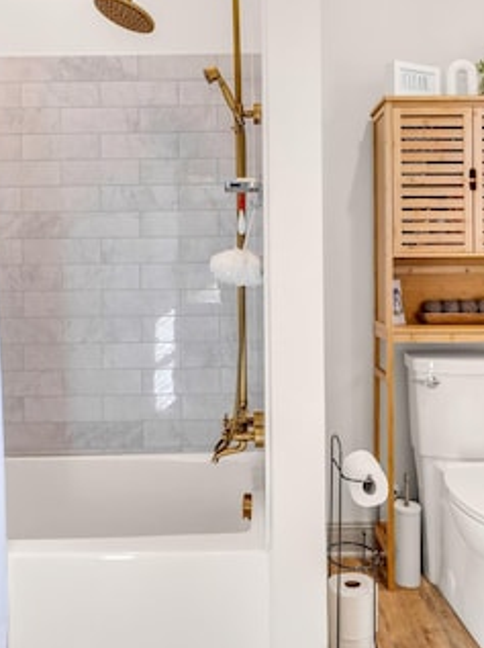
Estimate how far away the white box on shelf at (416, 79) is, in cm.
240.2
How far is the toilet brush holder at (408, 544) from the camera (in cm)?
236.3
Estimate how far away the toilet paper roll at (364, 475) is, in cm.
178.5
